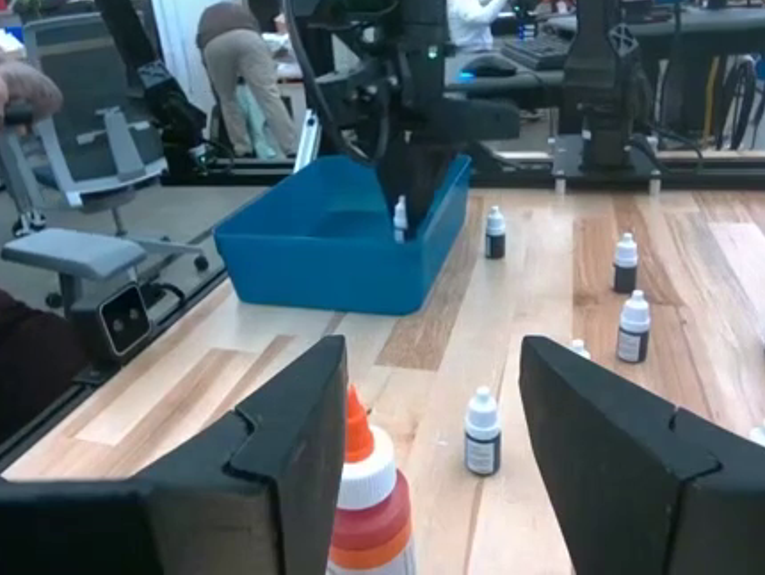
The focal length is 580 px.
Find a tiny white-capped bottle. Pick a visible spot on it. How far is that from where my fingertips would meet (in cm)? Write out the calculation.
Where the fingertips would meet: pixel (432, 356), depth ≈ 10.9 cm
Tiny white-capped bottle: pixel (481, 417), depth ≈ 30.0 cm
Ahead = object depth − fingertip depth = 30.0 − 10.9 = 19.1 cm
Right of the fingertips ≈ 4.4 cm
Down from the fingertips ≈ 6.4 cm
Distance = √(ahead² + right² + down²) = √(19.1² + 4.4² + 6.4²) = 20.6 cm
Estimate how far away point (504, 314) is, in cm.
45.8
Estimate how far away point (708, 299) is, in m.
0.45
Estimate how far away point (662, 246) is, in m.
0.54
